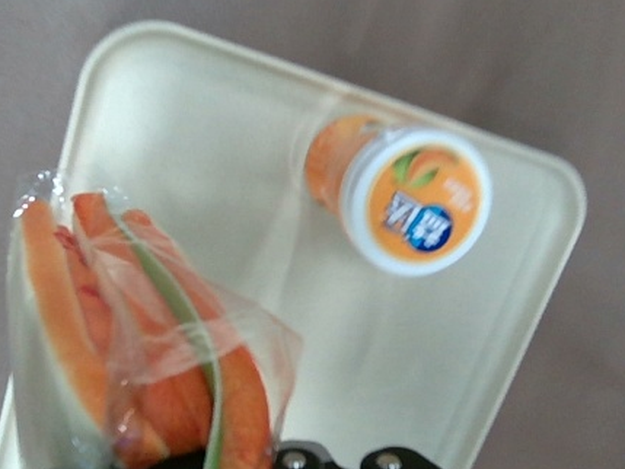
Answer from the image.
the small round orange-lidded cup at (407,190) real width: 2 inches
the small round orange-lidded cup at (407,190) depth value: 8 inches
